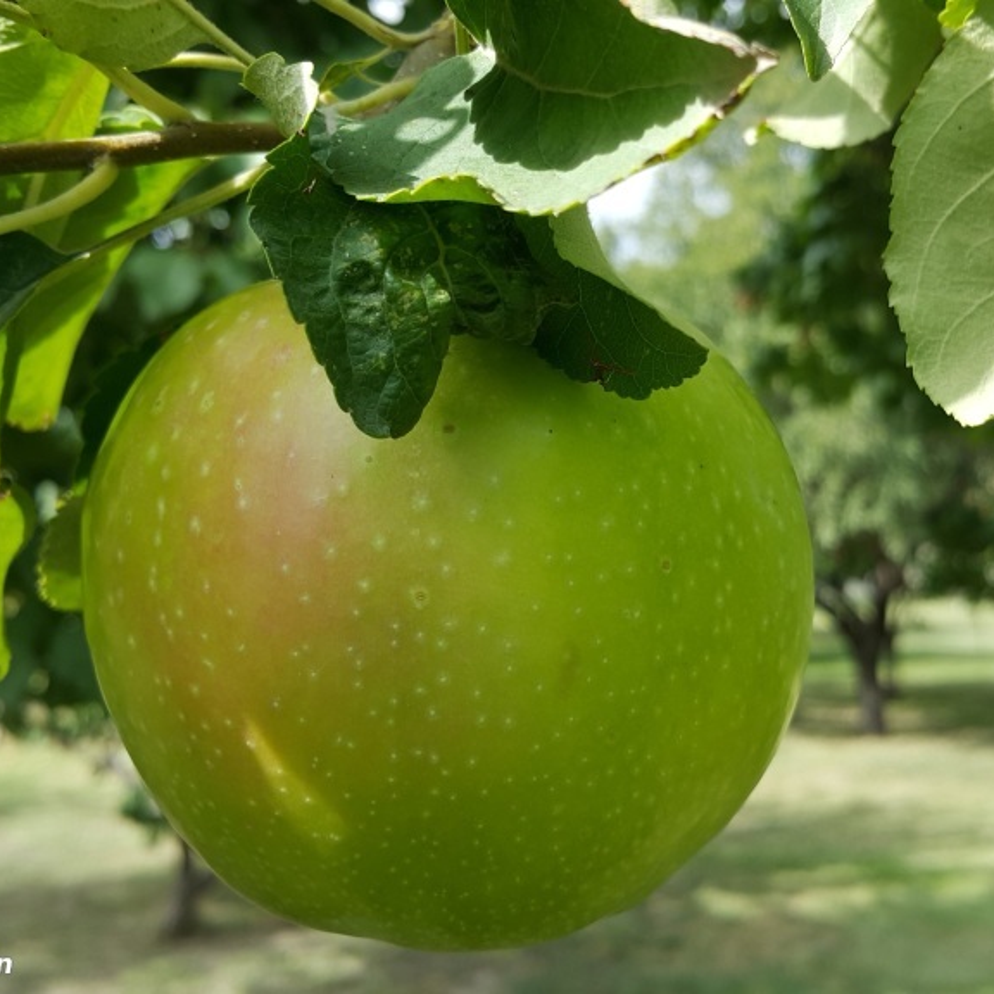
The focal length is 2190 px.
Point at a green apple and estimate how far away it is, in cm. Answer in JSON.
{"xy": [440, 629], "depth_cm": 22.9}
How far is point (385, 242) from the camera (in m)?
0.21
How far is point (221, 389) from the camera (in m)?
0.24
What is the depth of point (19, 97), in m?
0.27
